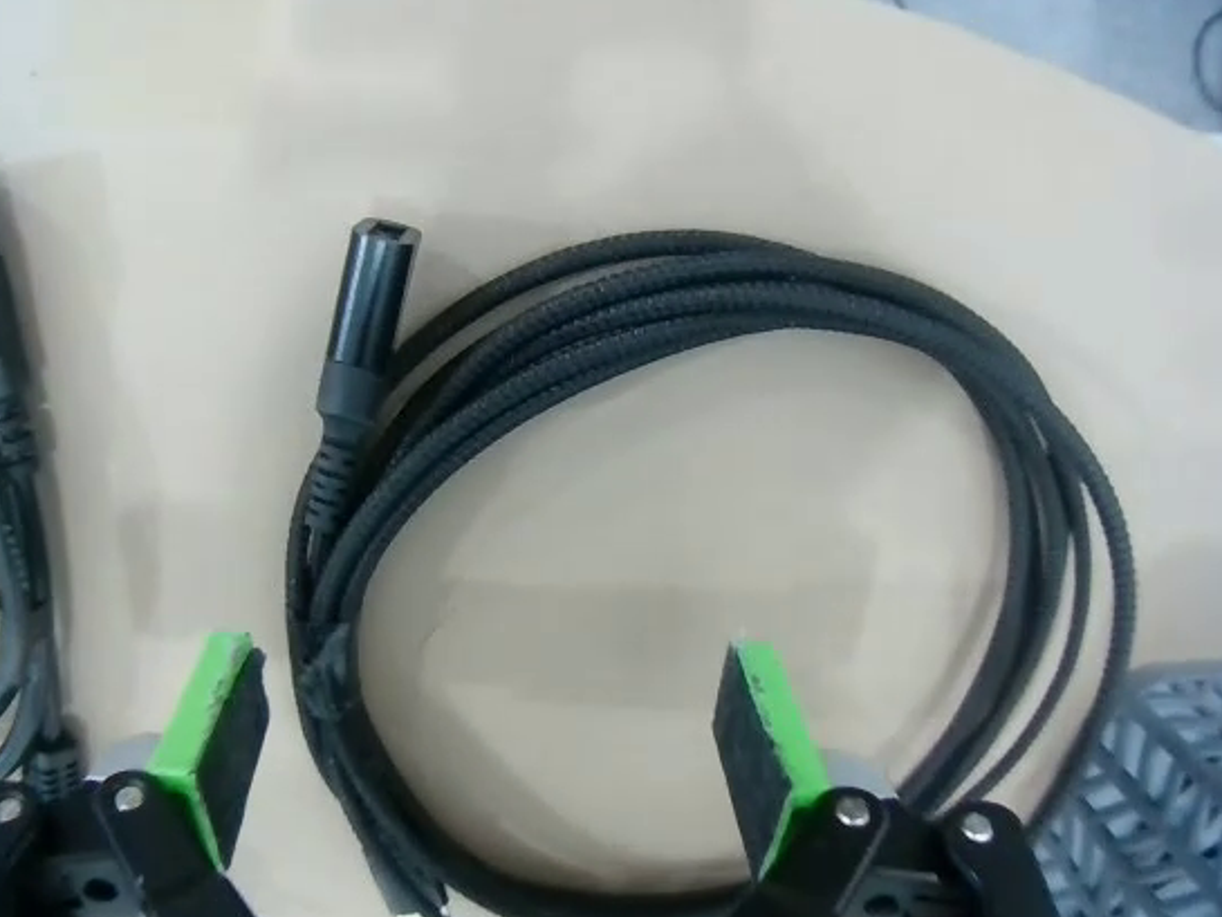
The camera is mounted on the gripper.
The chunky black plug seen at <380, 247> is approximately 10 mm in width.
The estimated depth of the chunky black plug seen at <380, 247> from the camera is 117 mm.
